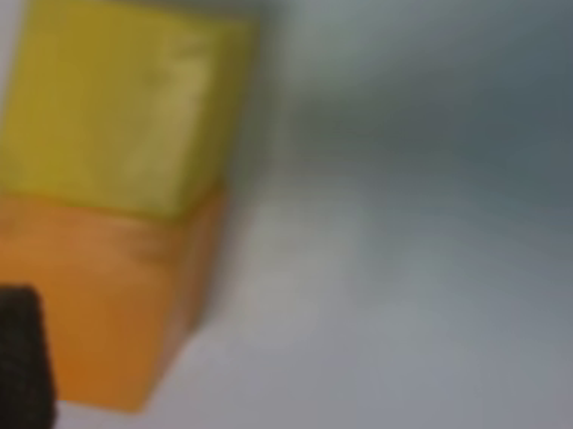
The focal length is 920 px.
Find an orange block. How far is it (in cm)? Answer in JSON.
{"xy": [120, 281], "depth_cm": 17.4}
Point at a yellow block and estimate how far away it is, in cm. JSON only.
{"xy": [123, 101], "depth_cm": 17.4}
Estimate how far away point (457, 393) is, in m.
0.219
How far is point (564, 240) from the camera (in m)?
0.215
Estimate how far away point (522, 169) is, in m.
0.214
